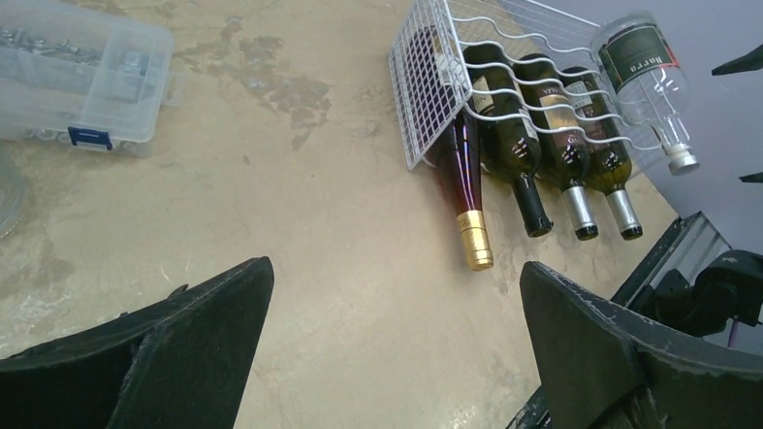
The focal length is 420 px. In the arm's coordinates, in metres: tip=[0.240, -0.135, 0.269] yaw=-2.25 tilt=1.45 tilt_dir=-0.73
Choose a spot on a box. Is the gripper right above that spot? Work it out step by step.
Box: pixel (79, 85)
Where the gripper would land: (278, 390)
Offset right in the picture ~ -0.215 m
Offset up in the picture ~ 0.214 m
Picture right, in the arm's axes = (cos(yaw), sin(yaw)) = (cos(-2.25), sin(-2.25)) = (-0.628, -0.778)
Picture up, in the arm's axes = (-sin(yaw), cos(yaw)) = (0.778, -0.628)
Move = offset right * picture right + offset up * picture up = -0.215 * (-0.628, -0.778) + 0.214 * (0.778, -0.628) = (0.302, 0.033) m
Goal = tip + move = (0.240, -0.135) + (0.302, 0.033) = (0.542, -0.102) m
Distance to move = sqrt(0.302**2 + 0.033**2) = 0.304 m
Lined up (within 0.02 m)? 0.304 >= 0.02, so no
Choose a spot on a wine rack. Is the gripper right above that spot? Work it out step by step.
Wine rack: pixel (427, 80)
Where the gripper would land: (278, 390)
Offset right in the picture ~ 0.096 m
Offset up in the picture ~ 0.330 m
Picture right, in the arm's axes = (cos(yaw), sin(yaw)) = (cos(-2.25), sin(-2.25)) = (-0.628, -0.778)
Picture up, in the arm's axes = (-sin(yaw), cos(yaw)) = (0.778, -0.628)
Move = offset right * picture right + offset up * picture up = 0.096 * (-0.628, -0.778) + 0.330 * (0.778, -0.628) = (0.196, -0.282) m
Goal = tip + move = (0.240, -0.135) + (0.196, -0.282) = (0.436, -0.417) m
Distance to move = sqrt(0.196**2 + (-0.282)**2) = 0.343 m
Lined up (within 0.02 m)? 0.343 >= 0.02, so no
